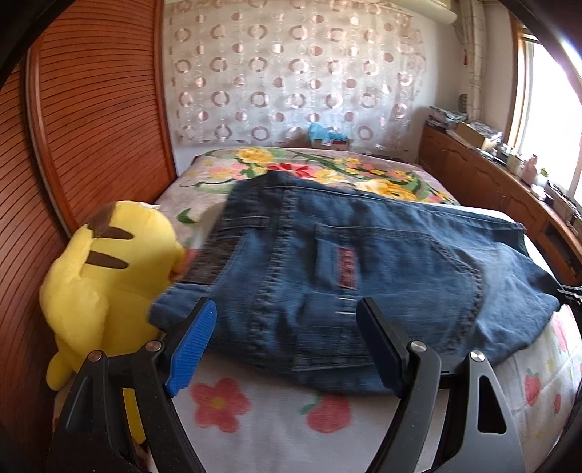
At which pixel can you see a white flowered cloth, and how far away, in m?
(254, 407), 0.121 m

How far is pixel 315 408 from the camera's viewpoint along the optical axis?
0.394ft

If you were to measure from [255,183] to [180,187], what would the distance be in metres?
0.665

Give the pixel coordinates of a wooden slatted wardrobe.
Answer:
[91, 127]

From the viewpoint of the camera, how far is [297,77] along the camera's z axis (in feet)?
4.637

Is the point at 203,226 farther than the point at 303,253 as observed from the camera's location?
Yes

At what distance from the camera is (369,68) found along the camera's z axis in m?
1.318

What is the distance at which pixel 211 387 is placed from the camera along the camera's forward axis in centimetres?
12.9

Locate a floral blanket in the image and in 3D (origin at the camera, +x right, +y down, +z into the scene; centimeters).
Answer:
(327, 167), at (21.0, -38.0, 106.2)

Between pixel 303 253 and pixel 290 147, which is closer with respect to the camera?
pixel 303 253

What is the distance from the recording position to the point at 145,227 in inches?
14.77

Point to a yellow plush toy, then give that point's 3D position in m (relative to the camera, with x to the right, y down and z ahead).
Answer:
(108,284), at (-0.295, 0.067, 0.288)

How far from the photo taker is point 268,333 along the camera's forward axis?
13.7cm

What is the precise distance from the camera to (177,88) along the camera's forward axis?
54.13 inches

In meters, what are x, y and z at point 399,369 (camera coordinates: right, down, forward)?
(0.039, 0.042, 0.061)

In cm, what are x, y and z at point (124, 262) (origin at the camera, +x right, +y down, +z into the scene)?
(-28.7, 3.2, 32.8)

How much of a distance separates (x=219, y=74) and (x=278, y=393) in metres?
1.955

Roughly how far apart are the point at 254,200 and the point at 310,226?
7.0 centimetres

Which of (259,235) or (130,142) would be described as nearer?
(259,235)

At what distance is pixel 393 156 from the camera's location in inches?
70.44

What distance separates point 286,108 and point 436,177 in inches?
55.62
